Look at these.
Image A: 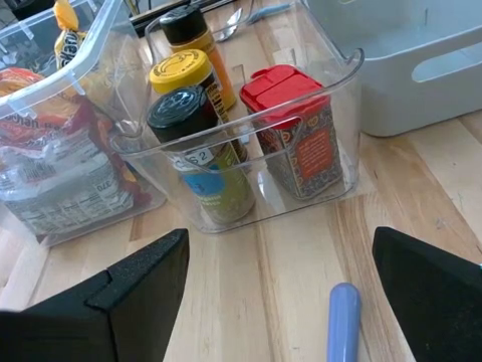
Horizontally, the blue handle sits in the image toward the right.
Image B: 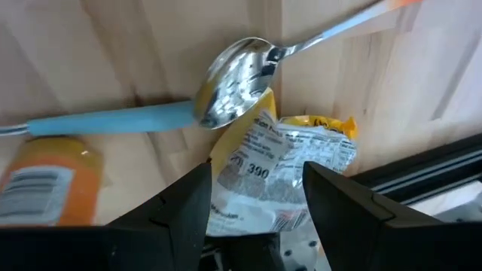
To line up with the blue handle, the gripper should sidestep left.
